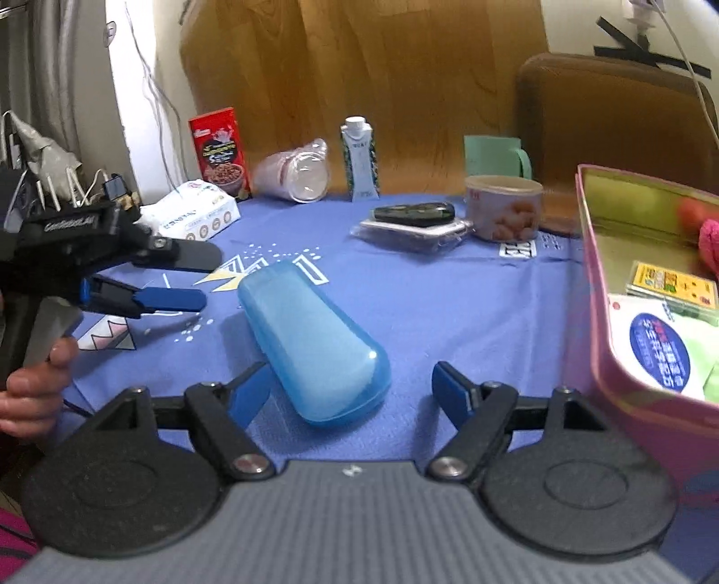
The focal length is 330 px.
please estimate depth for the spot at pixel [219, 343]
(Unit: centimetres) Just the number.
Answer:
22.9
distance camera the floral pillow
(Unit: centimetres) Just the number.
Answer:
not in this picture
If I drew a straight line from the wrapped tray at pixel [411, 232] to the spot at pixel [364, 441], how long would it be? (Unit: centimetres) Just the number.
Answer:
20.4
What's the camera depth reading for the spot at pixel [470, 58]? (Unit: centimetres) Just the number.
Answer:
39.7
The spot at pixel [314, 181] or the blue case: which one is farther away from the camera?
Answer:
spot at pixel [314, 181]
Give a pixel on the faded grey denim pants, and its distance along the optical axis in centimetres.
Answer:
not in frame
